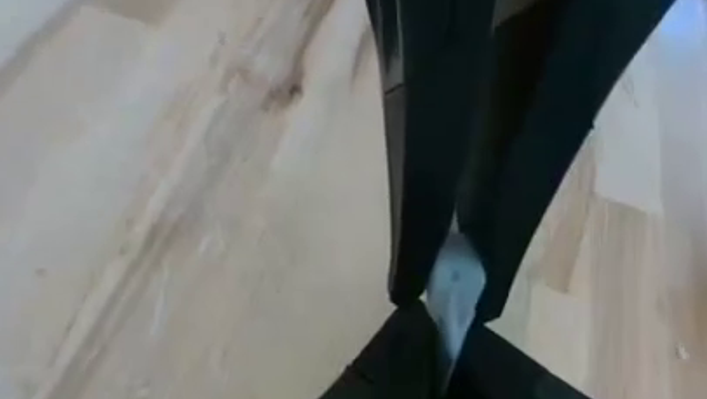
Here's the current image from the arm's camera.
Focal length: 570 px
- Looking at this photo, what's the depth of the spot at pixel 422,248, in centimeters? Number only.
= 9.2
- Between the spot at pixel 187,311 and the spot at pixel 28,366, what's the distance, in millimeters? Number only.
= 61
